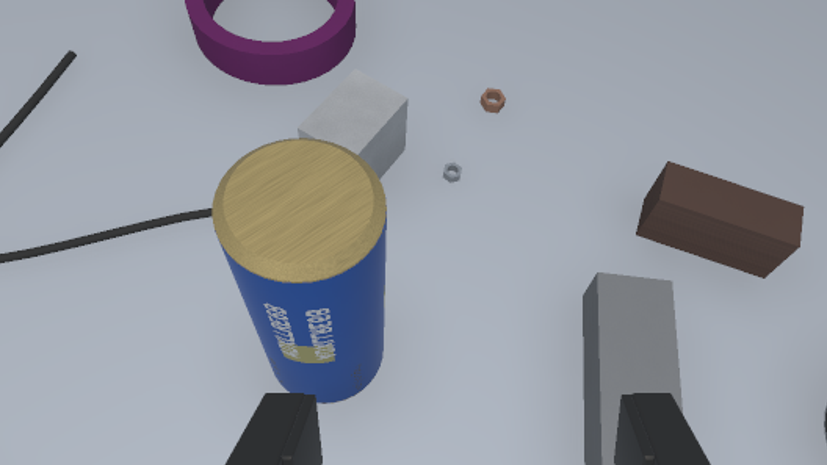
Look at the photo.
My hand camera: how far up or down to the nut at <494, 96> from my aim in meters? No need to be exact. Return JSON. Count down as positive.
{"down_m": -0.03}
My hand camera: how far up or down to the block at <362, 121> from my aim in meters? No need to be exact. Return JSON. Count down as positive.
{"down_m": -0.03}
My hand camera: how far up or down to the can at <309, 262> from my aim in meters? No need to be exact. Return JSON. Count down as positive.
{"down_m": -0.02}
My hand camera: how far up or down to the spot at <57, 18> from my aim in meters? No need to be exact. Return JSON. Use signs: + is down.
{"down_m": -0.07}
